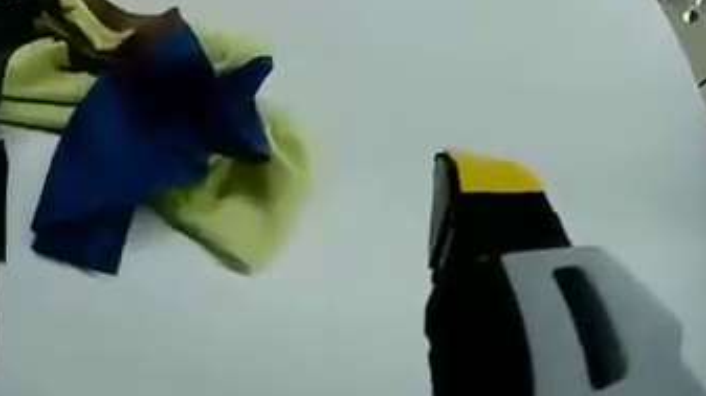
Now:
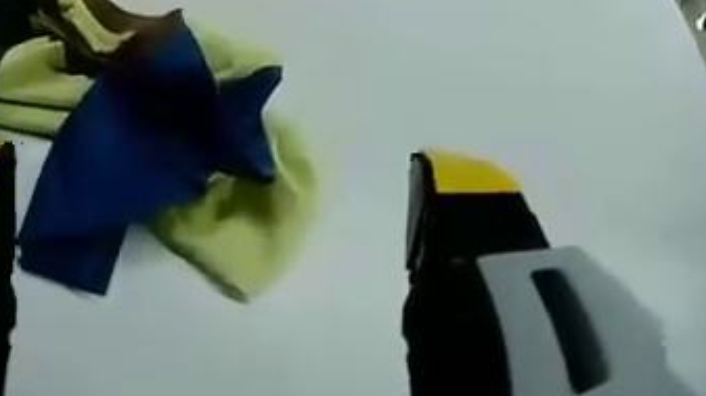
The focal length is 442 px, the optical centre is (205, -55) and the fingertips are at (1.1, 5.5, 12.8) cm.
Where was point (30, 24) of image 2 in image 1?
[34, 26]
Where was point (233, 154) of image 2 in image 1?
[230, 135]
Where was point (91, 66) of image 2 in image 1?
[94, 63]
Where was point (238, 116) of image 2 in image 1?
[234, 102]
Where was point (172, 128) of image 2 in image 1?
[174, 116]
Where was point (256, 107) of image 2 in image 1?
[250, 94]
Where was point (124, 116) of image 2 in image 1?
[129, 108]
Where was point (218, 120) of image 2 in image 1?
[216, 106]
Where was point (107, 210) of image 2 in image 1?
[114, 194]
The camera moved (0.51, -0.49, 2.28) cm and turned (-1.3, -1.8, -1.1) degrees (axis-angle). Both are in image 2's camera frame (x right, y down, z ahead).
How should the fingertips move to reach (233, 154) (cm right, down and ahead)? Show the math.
Match in image 1: (230, 135)
Lens distortion: noticeable, but triangulation still works here
Corrected for the turn = (230, 135) rotated by (1.3, 1.8, 1.1) degrees = (240, 124)
Parallax in y = 124 - 154 = -30 px
Pixels from centre = 124 - (-55) = 179 px
Depth = (focal length · move down - pixels from centre · move ahead) / parallax = (442 · (-0.49) - 179 · 2.28) / (-30) = (-216.58 - 408.12) / (-30) = -624.7 / (-30) = 20.8 cm
Right of the camera ≈ 1.4 cm
Down from the camera ≈ 10.7 cm
Offset = (right, down, depth) - fingertips = (1.4, 10.7, 20.8) - (1.1, 5.5, 12.8) = (0.3, 5.2, 8.0) cm
If I closed now, would that point be between the fingertips? no
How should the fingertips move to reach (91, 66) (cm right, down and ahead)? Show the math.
Match in image 1: (94, 63)
Lens distortion: too large to triangulate
Depth ≈ 29.4 cm
Right of the camera ≈ -8.0 cm
Down from the camera ≈ 8.4 cm
Offset = (right, down, depth) - fingertips = (-8.0, 8.4, 29.4) - (1.1, 5.5, 12.8) = (-9.1, 2.9, 16.6) cm
If I closed now, would that point be between the fingertips? no
